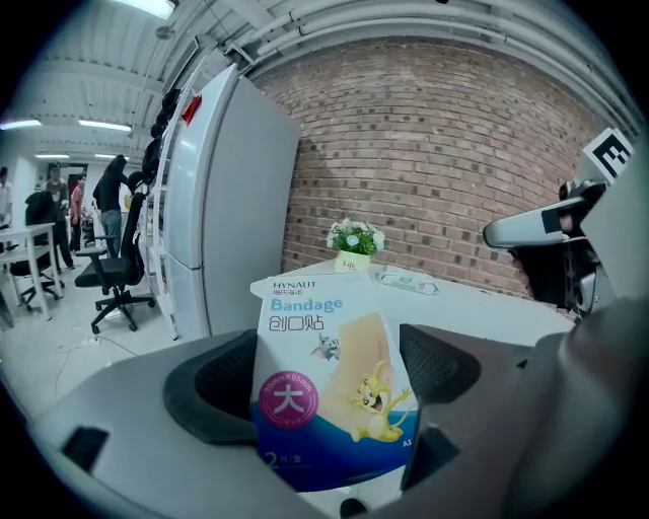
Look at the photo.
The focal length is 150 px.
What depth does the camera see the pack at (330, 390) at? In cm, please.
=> approx. 6.0 cm
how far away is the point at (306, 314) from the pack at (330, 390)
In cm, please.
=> approx. 4.4 cm
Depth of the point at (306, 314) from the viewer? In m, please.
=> approx. 0.091 m
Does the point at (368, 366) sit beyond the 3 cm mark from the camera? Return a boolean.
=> true
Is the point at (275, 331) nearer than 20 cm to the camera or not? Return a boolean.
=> true
